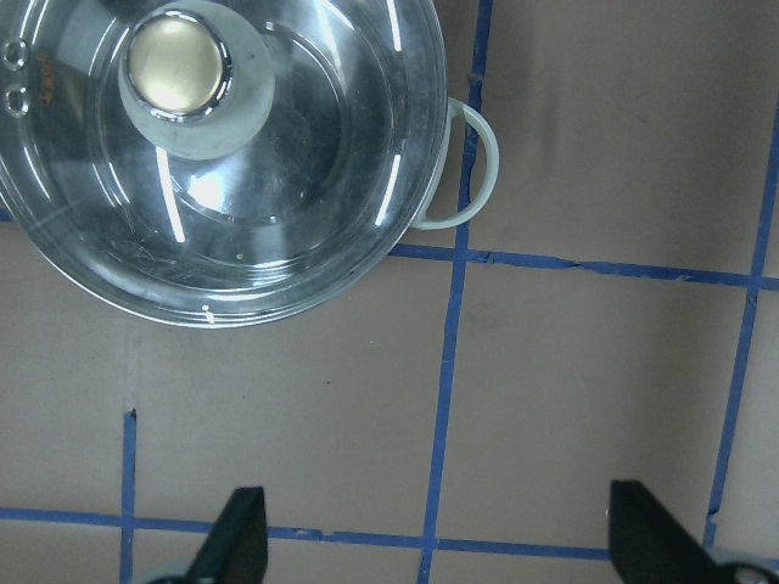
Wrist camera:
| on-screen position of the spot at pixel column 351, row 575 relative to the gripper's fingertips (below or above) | Below. |
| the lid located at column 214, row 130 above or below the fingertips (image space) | Above. |
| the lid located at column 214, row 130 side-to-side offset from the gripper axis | 8.8 centimeters left. |
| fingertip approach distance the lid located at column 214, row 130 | 9.6 centimeters. |
